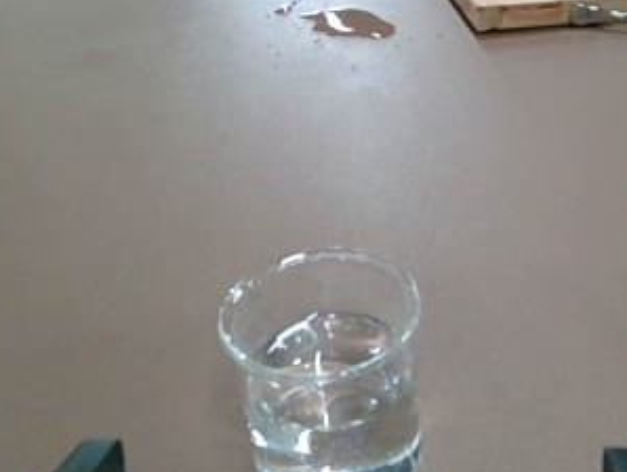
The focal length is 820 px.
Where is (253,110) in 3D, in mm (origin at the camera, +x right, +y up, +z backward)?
(-30, 66, -429)

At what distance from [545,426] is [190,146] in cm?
23.0

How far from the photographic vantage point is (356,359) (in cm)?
22.3

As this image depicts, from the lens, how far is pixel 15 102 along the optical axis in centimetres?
46.6

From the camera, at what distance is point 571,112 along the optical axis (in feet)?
1.289

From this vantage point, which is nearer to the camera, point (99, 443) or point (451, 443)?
point (99, 443)

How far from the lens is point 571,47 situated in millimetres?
462

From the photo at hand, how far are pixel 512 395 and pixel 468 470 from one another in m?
0.031

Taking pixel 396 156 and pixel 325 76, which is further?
pixel 325 76

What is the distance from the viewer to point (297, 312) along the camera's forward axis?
221 mm

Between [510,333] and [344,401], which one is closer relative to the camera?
[344,401]

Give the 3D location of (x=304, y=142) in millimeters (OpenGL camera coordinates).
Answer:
(-4, 45, -394)

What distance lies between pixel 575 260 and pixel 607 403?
71 millimetres

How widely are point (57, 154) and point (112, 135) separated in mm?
28

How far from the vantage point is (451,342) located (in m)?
0.269

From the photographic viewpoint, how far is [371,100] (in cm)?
42.5

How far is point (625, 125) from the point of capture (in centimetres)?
37.7

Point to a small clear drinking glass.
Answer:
(322, 388)
